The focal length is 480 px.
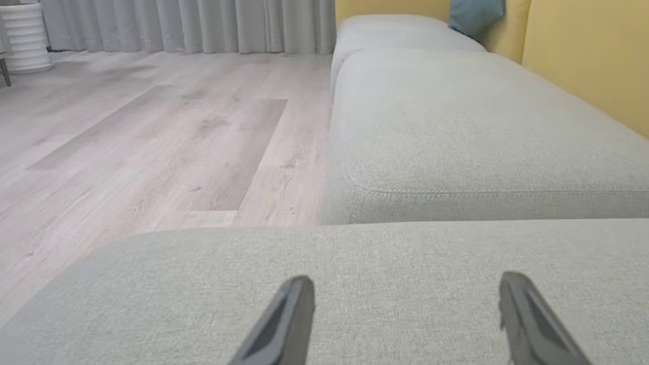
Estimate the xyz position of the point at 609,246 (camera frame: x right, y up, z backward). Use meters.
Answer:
(0.253, -0.055, -0.386)

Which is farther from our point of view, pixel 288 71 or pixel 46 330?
pixel 288 71

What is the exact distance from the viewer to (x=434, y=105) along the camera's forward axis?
873 millimetres

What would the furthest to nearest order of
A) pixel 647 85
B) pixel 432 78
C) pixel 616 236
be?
pixel 432 78 > pixel 647 85 > pixel 616 236

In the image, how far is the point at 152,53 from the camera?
3.81 meters

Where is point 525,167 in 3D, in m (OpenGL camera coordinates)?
(0.281, 0.023, -0.641)

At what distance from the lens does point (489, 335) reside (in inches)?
11.33

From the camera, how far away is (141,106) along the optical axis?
2398 millimetres

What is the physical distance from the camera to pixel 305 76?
3002 millimetres

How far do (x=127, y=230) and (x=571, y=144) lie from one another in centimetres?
105.5

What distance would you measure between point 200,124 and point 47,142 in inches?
21.59

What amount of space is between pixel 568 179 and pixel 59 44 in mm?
4080

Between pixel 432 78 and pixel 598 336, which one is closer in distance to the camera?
pixel 598 336

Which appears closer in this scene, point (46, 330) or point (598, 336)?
point (598, 336)

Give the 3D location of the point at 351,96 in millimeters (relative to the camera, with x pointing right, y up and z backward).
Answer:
(62, 183, -1062)

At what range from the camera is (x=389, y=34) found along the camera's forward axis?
1867 mm

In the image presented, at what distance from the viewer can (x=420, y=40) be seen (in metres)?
1.72

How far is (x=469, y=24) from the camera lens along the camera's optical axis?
1905mm

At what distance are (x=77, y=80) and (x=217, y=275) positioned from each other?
9.610ft

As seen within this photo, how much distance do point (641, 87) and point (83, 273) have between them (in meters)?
0.96

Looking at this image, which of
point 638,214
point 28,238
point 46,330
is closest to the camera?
point 46,330

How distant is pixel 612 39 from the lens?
0.99 m

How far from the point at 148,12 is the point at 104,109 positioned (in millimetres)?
1684
